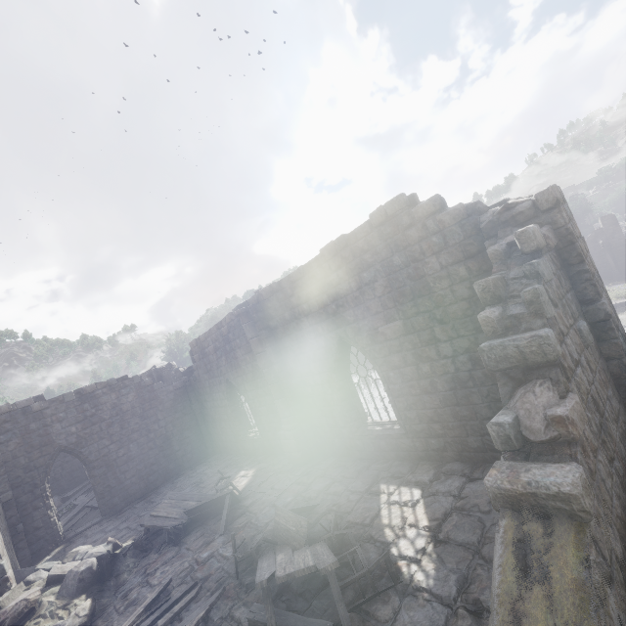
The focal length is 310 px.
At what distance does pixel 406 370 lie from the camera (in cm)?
870

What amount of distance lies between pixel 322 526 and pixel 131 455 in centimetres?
1424

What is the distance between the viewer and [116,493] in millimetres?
16141

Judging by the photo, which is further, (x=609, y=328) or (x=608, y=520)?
(x=609, y=328)

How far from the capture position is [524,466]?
3.39 metres

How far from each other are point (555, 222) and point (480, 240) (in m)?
1.35

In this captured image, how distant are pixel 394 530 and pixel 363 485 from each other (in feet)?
7.50

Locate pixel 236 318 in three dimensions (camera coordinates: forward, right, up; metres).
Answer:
(14.02, -3.44, -0.24)

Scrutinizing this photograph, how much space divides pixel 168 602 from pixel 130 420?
12.2 metres

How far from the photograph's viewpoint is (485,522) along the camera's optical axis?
606cm

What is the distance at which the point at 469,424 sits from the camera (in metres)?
7.87

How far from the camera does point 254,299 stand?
12602 millimetres

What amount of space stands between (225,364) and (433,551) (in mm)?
12072

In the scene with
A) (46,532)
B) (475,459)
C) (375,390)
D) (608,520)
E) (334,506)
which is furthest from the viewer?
(375,390)

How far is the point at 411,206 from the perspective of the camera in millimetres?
7574

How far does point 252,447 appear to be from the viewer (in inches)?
634

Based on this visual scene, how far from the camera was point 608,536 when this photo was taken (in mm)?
3031

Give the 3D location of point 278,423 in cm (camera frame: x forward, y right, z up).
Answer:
(1395, -155, -490)

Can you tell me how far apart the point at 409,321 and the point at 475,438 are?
131 inches

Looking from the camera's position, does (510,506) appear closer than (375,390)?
Yes

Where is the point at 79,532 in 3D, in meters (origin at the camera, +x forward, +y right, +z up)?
(14.78, -11.02, -10.37)

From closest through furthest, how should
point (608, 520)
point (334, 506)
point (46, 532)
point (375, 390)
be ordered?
point (608, 520) → point (334, 506) → point (46, 532) → point (375, 390)

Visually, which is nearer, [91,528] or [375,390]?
[91,528]
